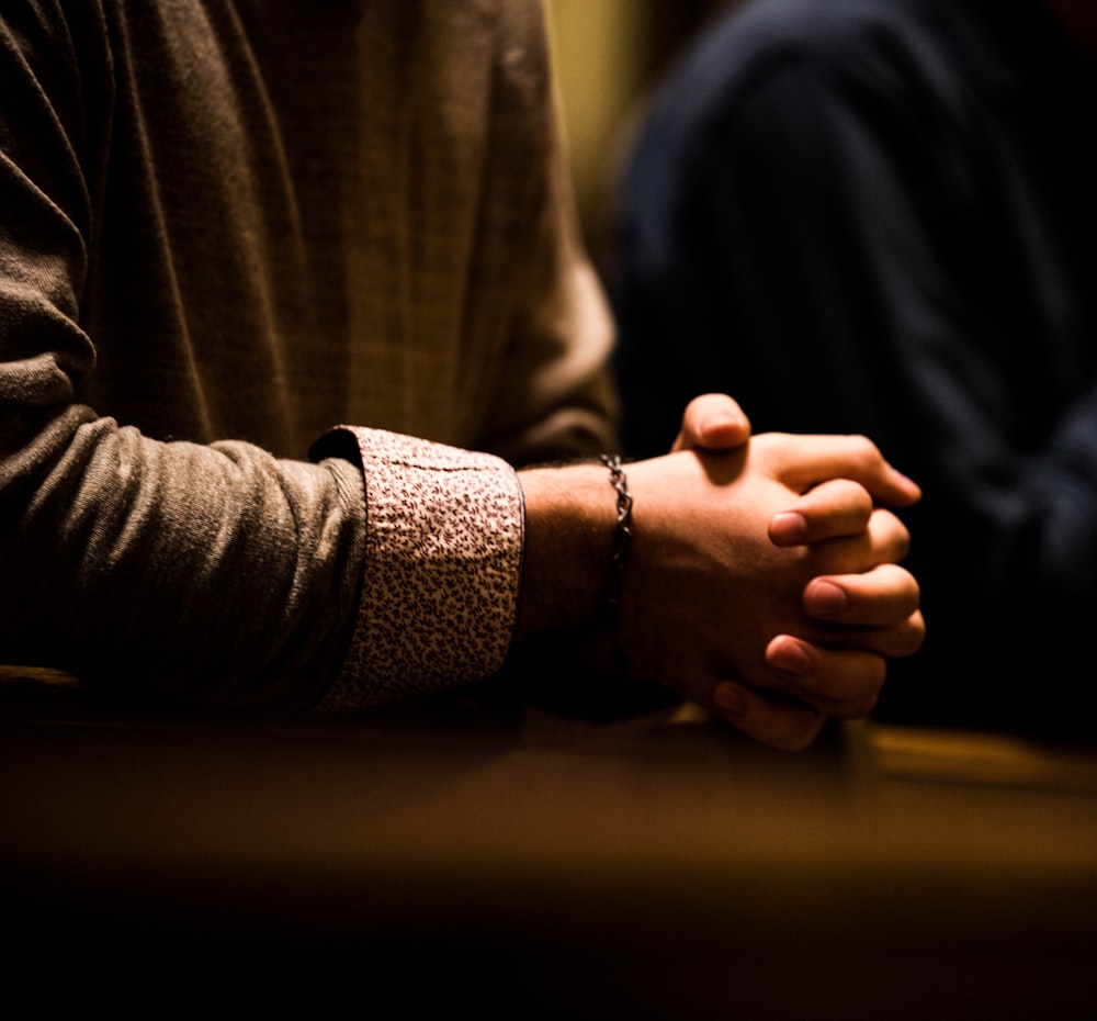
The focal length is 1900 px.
Query: For this image, determine the depth of the floral patterned shirt cuff at pixel (430, 567). Spell it out.
Result: Sixty-eight centimetres.
Query: Now find how far the dark beaded bracelet at pixel (619, 541) is from the floral patterned shirt cuff at pixel (430, 567). Spell it out.
Result: Eight centimetres.
Query: Q: distance between the point at (180, 413) and the point at (124, 279)? Spell it out.
Result: Six centimetres.
Query: Estimate the camera's range to the dark beaded bracelet. Spell it out.
Result: Seventy-two centimetres.
Query: what depth is the point at (798, 792) at
Spell it out.
Result: Eighty centimetres.
Query: distance from the point at (301, 210) to the point at (798, 792)? Spell it out.
Result: Thirty-two centimetres.
Query: The point at (180, 413) — depth? Spell it out.
Result: Seventy-three centimetres.
